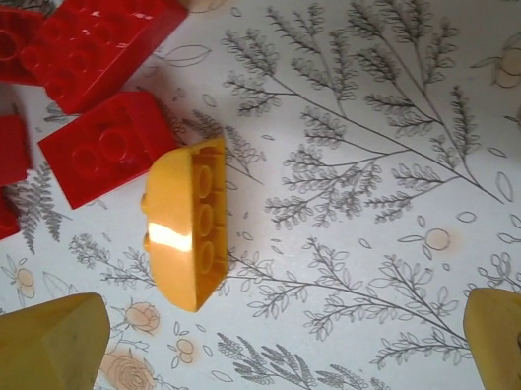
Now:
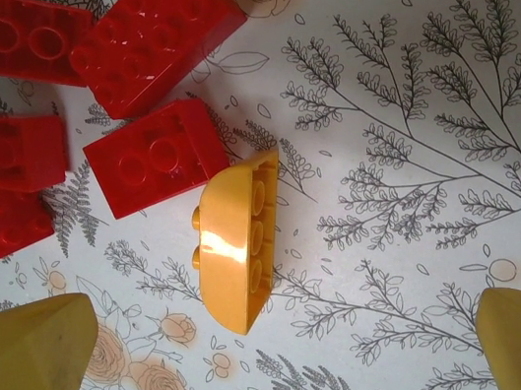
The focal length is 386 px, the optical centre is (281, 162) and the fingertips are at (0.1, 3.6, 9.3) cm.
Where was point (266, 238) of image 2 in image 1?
[218, 222]
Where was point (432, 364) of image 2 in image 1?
[381, 335]
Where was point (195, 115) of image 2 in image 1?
[141, 106]
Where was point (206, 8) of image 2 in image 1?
[143, 3]
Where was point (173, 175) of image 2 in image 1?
[123, 164]
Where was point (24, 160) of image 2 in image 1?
out of view
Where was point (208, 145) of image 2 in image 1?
[155, 133]
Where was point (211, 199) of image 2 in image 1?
[154, 183]
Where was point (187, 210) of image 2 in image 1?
[138, 197]
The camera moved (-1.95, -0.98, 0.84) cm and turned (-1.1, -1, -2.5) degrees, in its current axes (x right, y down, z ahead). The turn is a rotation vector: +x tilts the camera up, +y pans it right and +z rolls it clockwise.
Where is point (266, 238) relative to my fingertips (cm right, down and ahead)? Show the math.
Match in image 1: (218, 222)
Lens distortion: small
Without the rotation = (218, 222) rotated by (1.1, 1, 2.5) degrees = (223, 212)
Shift in x = 223 - 266 = -43 px
Pixels from centre = 223 - 281 = -58 px
Depth = (focal length * move right - pixels from centre * move ahead) / shift = (386 * (-1.95) - (-58) * 0.84) / (-43) = (-752.7 - (-48.72)) / (-43) = -703.98 / (-43) = 16.4 cm
Right of the camera = (x - centre x) * depth / focal length = (266 - 281) * 16.4 / 386 = -0.6 cm
Down from the camera = (y - centre y) * depth / focal length = (238 - 162) * 16.4 / 386 = 3.2 cm
Offset = (right, down, depth) - fingertips = (-0.6, 3.2, 16.4) - (0.1, 3.6, 9.3) = (-0.7, -0.4, 7.1) cm
Between the fingers? no
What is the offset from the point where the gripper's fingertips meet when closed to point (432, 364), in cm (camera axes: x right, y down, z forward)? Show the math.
Match in image 1: (381, 335)
Lens distortion: small
Without the rotation = (381, 335) rotated by (1.1, 1, 2.5) degrees = (380, 331)
Shift in x = 380 - 432 = -52 px
Pixels from centre = 380 - 281 = 99 px
Depth = (focal length * move right - pixels from centre * move ahead) / shift = (386 * (-1.95) - 99 * 0.84) / (-52) = (-752.7 - 83.16) / (-52) = -835.86 / (-52) = 16.1 cm
Right of the camera ≈ 6.4 cm
Down from the camera ≈ 8.6 cm
Offset = (right, down, depth) - fingertips = (6.4, 8.6, 16.1) - (0.1, 3.6, 9.3) = (6.3, 5.0, 6.8) cm
Between the fingers? no
